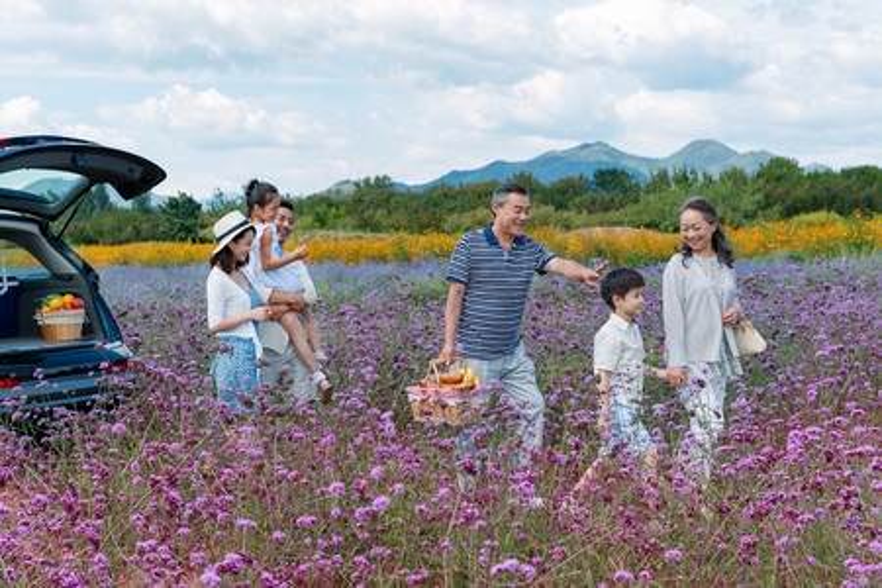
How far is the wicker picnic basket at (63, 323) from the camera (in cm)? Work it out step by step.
Edge pixels: (34, 318), (85, 315)
Actual size ≈ 37.6 cm
Size in pixels = √((85 − 34)² + (318 − 315)²) = 51 px
Focal length ≈ 890 px
Distance = focal length × actual size / size in pixels = 890 × 37.6 / 51 = 656.2 cm
